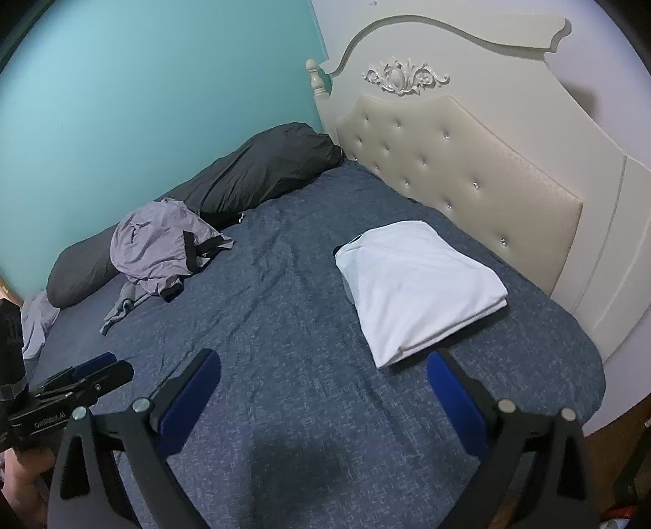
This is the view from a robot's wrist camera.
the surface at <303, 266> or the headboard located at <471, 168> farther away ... The surface at <303, 266>
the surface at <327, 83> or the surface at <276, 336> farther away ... The surface at <327, 83>
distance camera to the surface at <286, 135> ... 96.1 centimeters
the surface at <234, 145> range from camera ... 105.3 centimeters
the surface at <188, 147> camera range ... 98.1 centimeters
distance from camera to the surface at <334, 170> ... 100.5 centimeters
